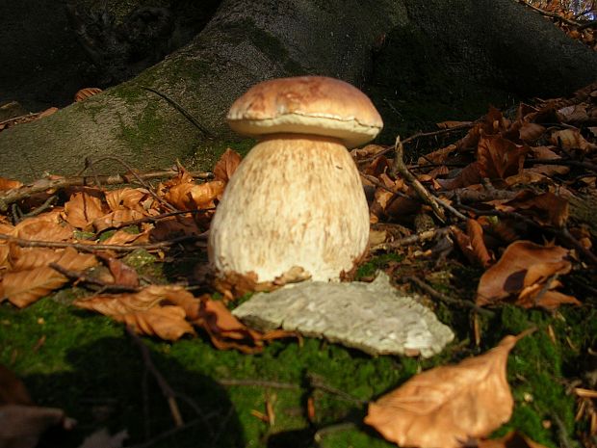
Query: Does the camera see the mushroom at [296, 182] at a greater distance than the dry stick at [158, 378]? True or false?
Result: true
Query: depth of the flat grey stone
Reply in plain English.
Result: The depth is 28.1 cm.
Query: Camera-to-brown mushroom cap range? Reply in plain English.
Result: About 28.1 cm.
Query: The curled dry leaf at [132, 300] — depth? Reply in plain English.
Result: Roughly 30.3 cm from the viewpoint.
